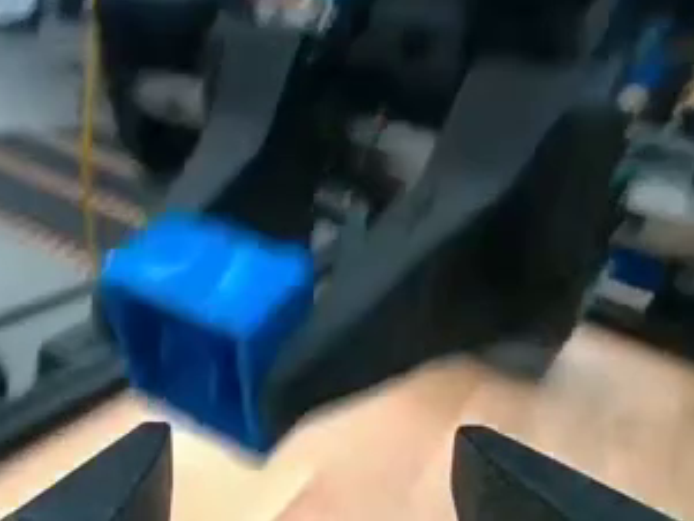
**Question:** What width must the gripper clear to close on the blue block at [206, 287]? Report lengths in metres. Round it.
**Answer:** 0.03

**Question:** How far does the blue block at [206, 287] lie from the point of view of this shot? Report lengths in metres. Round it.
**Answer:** 0.12

